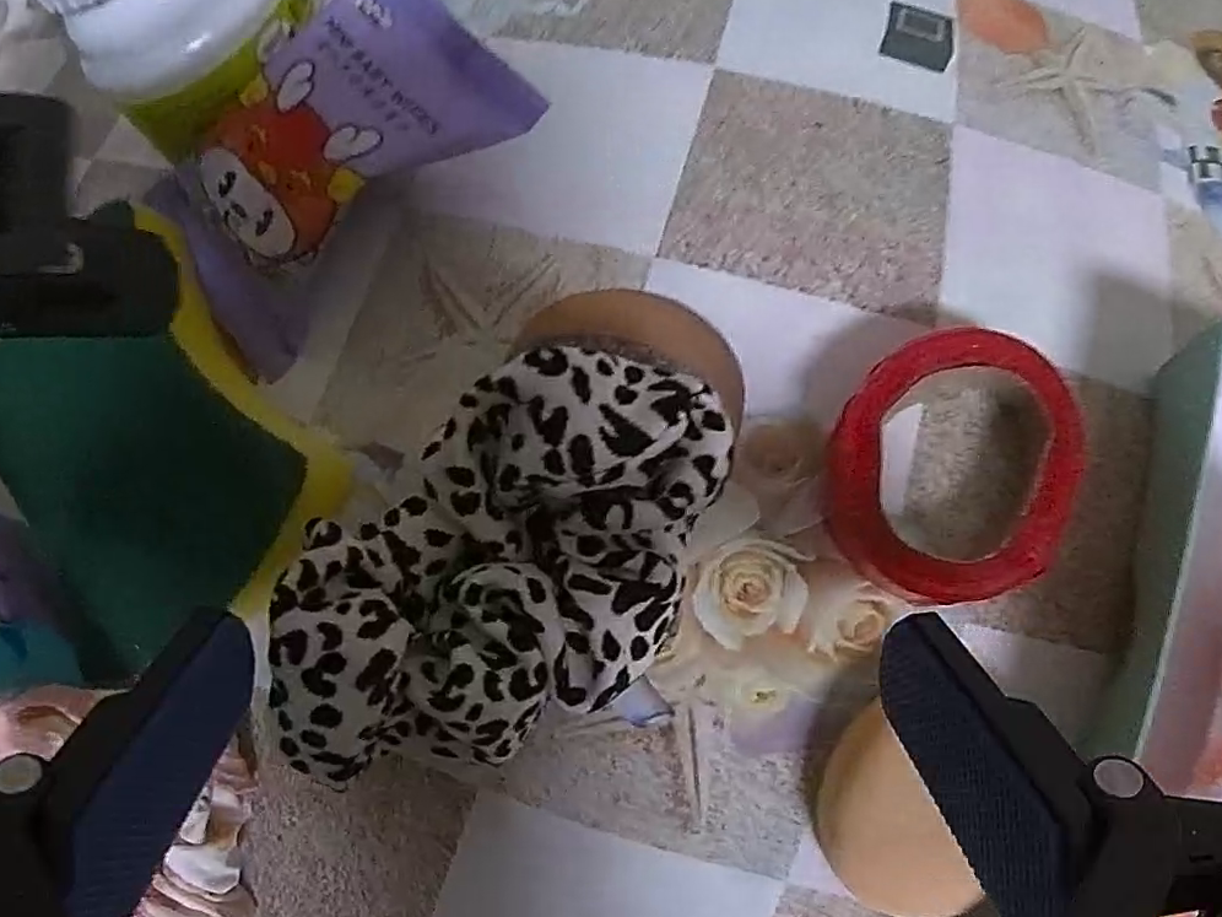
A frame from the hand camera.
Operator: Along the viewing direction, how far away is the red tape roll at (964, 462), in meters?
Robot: That's 0.143 meters.
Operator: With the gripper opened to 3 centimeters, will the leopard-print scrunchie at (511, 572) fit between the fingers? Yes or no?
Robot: no
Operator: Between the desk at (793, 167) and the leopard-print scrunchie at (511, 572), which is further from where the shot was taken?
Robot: The desk, I'd say.
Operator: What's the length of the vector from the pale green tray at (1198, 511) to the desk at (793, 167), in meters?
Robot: It's about 0.121 meters.
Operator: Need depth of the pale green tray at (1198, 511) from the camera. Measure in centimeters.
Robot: 10.0 centimeters from the camera.
